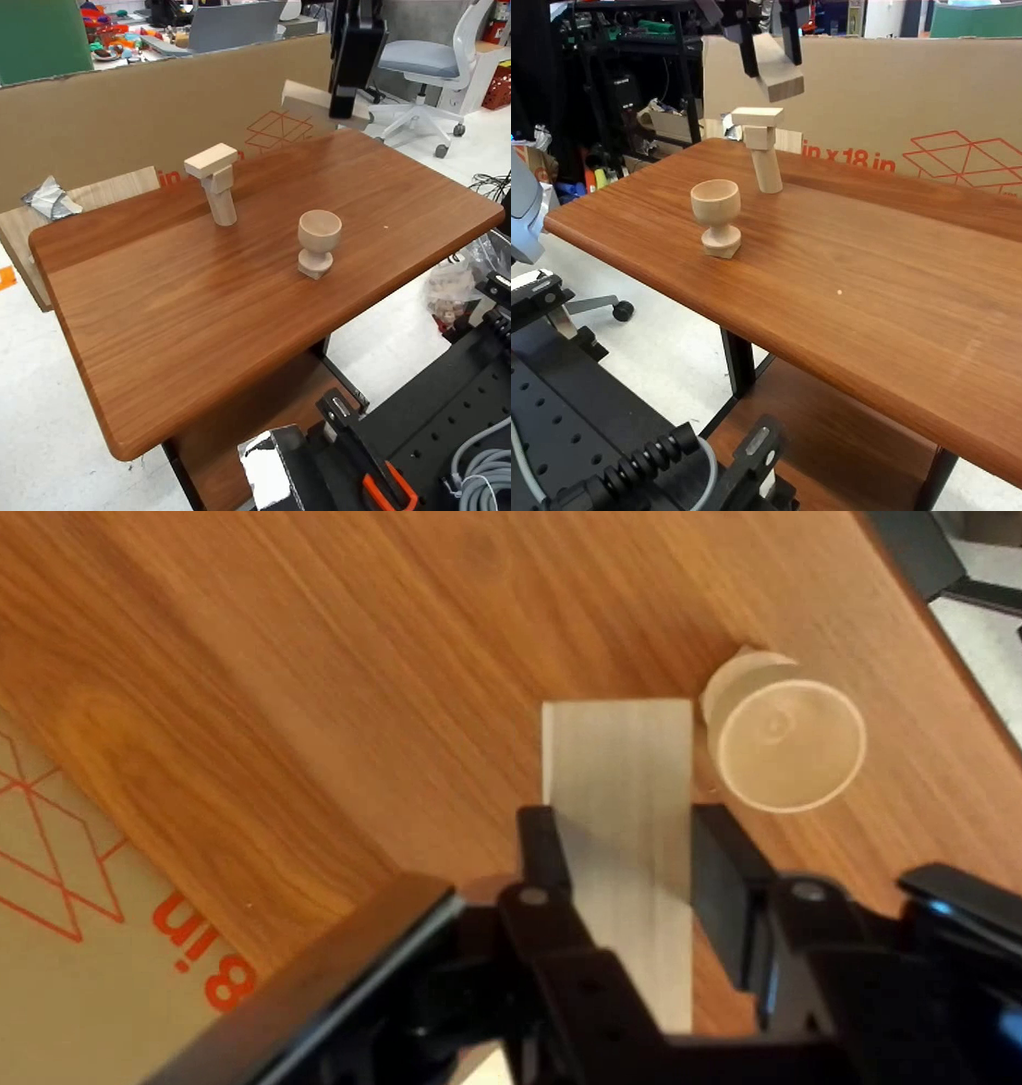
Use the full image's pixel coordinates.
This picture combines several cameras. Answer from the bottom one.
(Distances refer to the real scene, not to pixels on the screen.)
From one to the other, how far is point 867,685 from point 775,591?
55mm

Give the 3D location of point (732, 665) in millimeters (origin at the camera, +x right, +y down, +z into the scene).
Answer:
(85, -51, 308)

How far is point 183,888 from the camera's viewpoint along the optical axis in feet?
1.290

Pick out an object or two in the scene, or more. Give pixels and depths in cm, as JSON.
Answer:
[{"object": "cup", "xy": [791, 742], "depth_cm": 26.7}, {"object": "block", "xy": [621, 762], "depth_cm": 17.9}]

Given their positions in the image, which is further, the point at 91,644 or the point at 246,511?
the point at 91,644

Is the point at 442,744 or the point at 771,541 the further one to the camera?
the point at 442,744

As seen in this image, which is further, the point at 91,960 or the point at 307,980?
the point at 91,960

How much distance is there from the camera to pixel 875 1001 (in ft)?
0.316

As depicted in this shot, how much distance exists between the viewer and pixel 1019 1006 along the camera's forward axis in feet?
0.357

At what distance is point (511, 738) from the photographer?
0.347 metres

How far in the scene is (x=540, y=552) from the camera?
1.039 ft

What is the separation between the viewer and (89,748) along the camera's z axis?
0.370 meters

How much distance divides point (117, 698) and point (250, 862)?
0.097 meters

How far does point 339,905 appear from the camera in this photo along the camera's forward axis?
0.387 m

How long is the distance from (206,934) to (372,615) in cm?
18.4

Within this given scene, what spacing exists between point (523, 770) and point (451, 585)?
8.5 cm

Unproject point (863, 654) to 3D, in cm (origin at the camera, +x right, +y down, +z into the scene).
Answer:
(14.1, -5.8, 32.0)

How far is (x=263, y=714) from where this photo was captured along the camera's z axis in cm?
35.4
